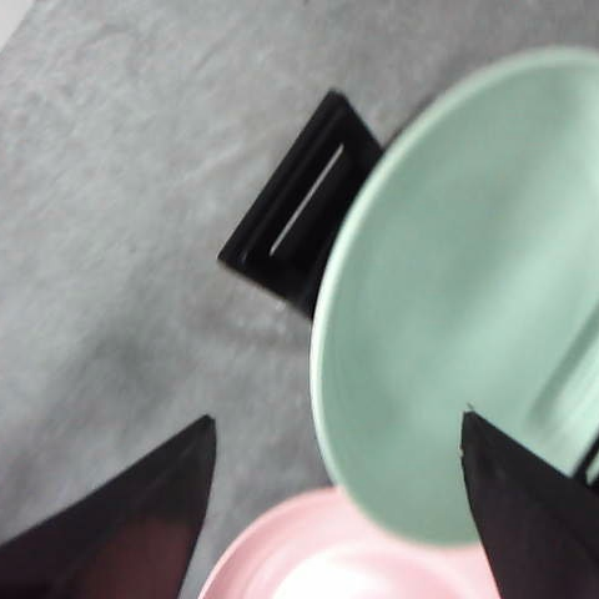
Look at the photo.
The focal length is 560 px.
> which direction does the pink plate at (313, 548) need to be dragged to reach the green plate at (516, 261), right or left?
Right
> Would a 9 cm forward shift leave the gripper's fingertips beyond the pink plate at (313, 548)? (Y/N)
N
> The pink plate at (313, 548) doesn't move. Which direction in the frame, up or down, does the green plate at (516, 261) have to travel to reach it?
Down
